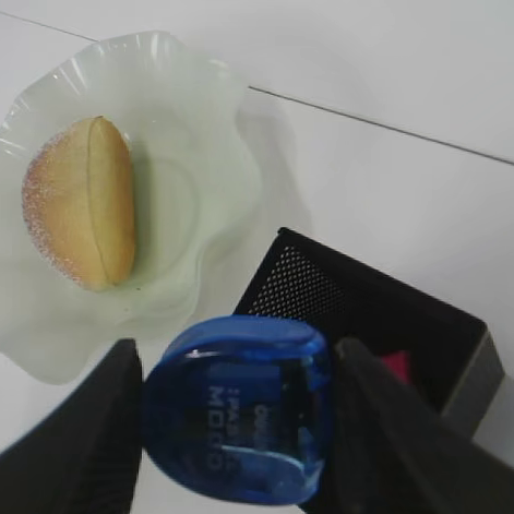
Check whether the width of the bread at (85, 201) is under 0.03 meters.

No.

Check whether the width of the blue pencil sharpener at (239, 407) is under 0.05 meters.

Yes.

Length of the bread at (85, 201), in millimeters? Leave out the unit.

106

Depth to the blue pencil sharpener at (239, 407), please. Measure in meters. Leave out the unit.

0.102

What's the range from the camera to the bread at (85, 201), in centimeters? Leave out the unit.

31.5

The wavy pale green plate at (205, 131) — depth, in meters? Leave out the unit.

0.340

